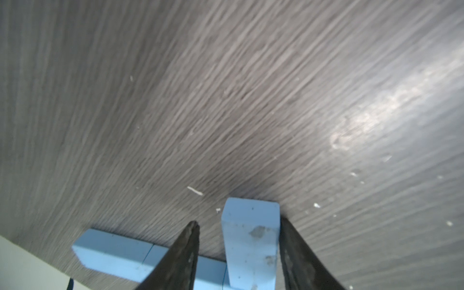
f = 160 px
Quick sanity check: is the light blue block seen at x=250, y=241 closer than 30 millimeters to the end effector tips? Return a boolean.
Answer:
true
